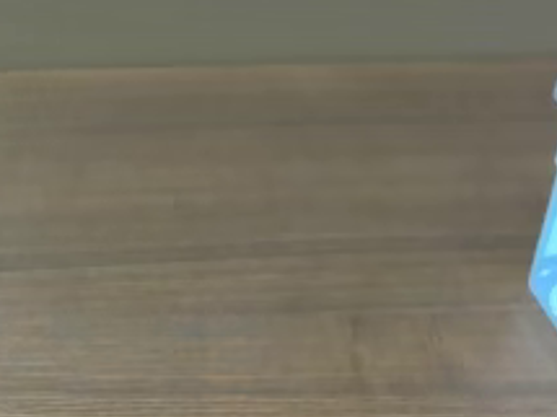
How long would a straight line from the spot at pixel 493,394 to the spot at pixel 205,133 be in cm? about 25.0 cm
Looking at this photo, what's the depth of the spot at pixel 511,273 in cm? about 43.0 cm
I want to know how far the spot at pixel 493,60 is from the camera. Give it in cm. about 64.6 cm
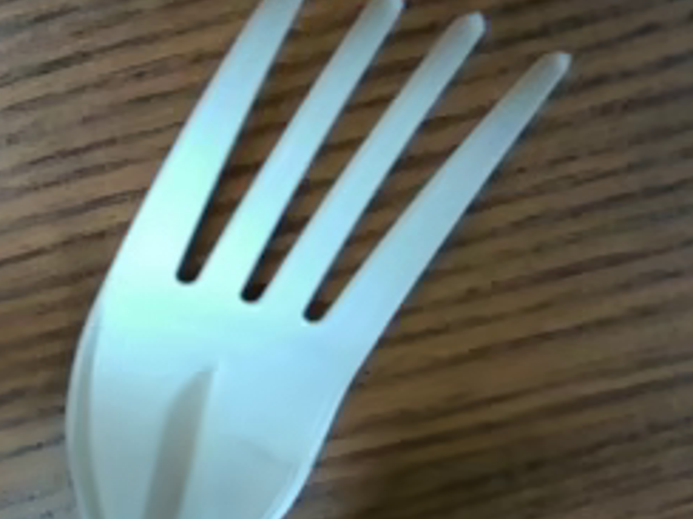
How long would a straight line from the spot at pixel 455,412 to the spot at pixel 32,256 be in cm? about 4.6 cm
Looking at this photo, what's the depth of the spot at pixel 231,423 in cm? about 9.2 cm
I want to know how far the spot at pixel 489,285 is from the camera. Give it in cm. about 9.6 cm
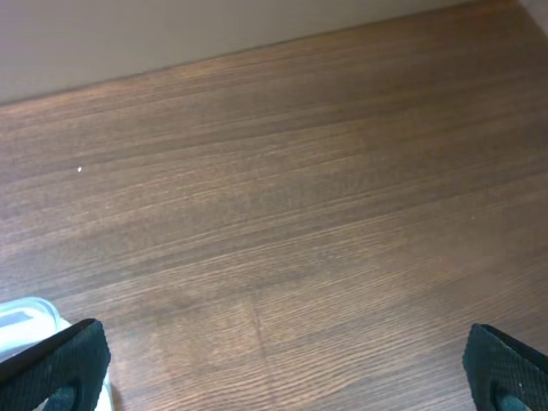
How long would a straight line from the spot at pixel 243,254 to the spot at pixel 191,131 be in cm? about 15.2 cm
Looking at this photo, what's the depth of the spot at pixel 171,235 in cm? about 36.6 cm
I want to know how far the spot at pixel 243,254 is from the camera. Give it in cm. about 36.2 cm
